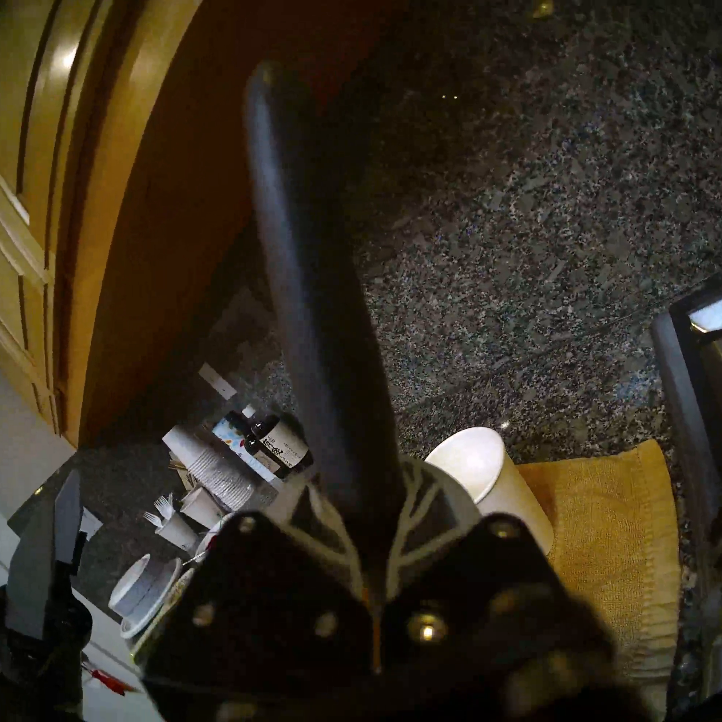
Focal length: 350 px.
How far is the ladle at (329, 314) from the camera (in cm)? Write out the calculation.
Physical span ≈ 2.1 cm
Edge pixels: (279, 327), (366, 305)
Apparent span = √((366 − 279)² + (327 − 305)²) = 90 px
Distance from the camera = focal length × physical span ÷ apparent span = 350 × 2.1 ÷ 90 = 8.2 cm
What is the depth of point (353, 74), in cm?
39.1
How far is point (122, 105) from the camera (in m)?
0.216
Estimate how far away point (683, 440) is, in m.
0.252
